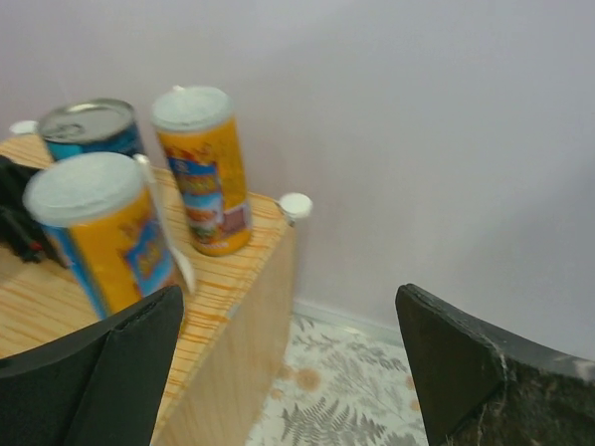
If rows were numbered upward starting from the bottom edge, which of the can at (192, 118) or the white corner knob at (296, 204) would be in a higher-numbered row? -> the can
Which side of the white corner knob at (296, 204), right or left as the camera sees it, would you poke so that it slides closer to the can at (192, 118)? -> right
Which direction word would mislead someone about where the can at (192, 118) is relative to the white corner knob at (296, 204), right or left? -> right
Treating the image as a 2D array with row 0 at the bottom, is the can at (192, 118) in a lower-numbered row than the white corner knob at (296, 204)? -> no
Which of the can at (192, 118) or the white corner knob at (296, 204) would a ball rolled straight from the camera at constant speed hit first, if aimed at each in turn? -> the can
